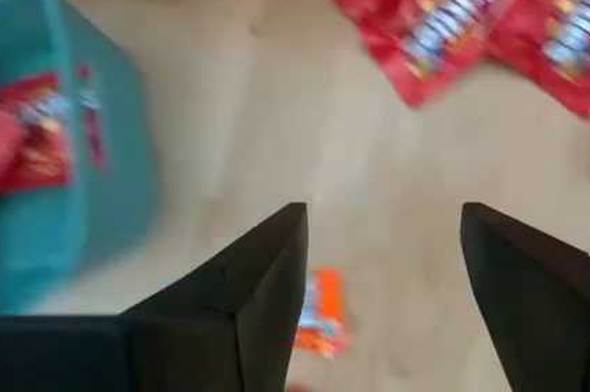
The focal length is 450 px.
Input: how far forward must the claw go to be level with the red candy packet at [574, 35]
Output: 0.115 m
Input: how far forward must the claw go to be level with the teal bin at [11, 35]
Output: 0.136 m
Input: Tool frame: the teal bin at [11, 35]'s up/down offset from the tool axis?
Output: up: 0.033 m
Input: how far should the hand go to the side and up or down to be in front of the red candy packet at [574, 35]
Output: right: 0.093 m / up: 0.035 m
